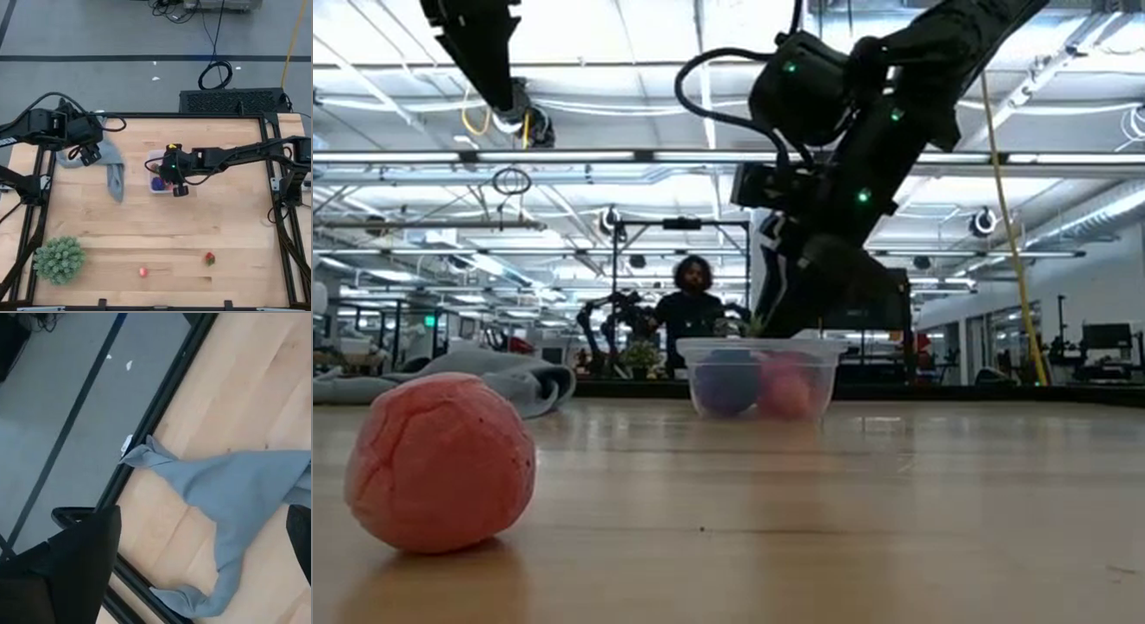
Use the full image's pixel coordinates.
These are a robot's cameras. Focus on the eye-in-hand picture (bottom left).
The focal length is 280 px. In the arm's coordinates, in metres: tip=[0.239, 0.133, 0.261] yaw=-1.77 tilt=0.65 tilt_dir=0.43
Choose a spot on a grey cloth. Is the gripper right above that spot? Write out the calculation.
Grey cloth: at (266, 494)
Going straight down, the gripper lands at: (278, 517)
Error right in the picture ≈ -0.008 m
Error up in the picture ≈ 0.026 m
Picture right, in the arm's axes = (cos(yaw), sin(yaw)) = (cos(-1.77), sin(-1.77)) = (-0.198, -0.980)
Picture up, in the arm's axes = (-sin(yaw), cos(yaw)) = (0.980, -0.198)
Move = error right × picture right + error up × picture up = -0.008 × (-0.198, -0.980) + 0.026 × (0.980, -0.198) = (0.027, 0.003) m
New position = tip + move = (0.239, 0.133) + (0.027, 0.003) = (0.266, 0.136) m
Distance to move = √(0.027² + 0.003²) = 0.027 m
Lined up (within 0.02 m)? 0.027 ≥ 0.02, so no
